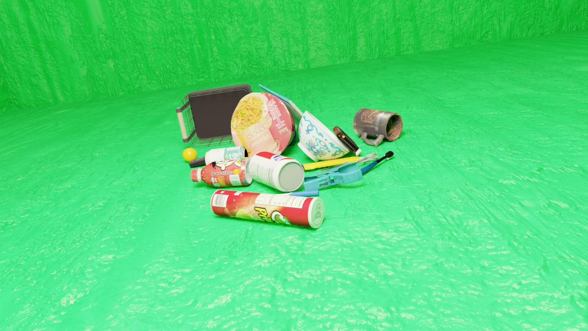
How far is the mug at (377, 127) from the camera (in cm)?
112.7
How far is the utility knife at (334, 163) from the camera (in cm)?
98.9
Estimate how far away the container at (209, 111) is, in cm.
132.7
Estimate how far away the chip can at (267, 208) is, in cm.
76.2
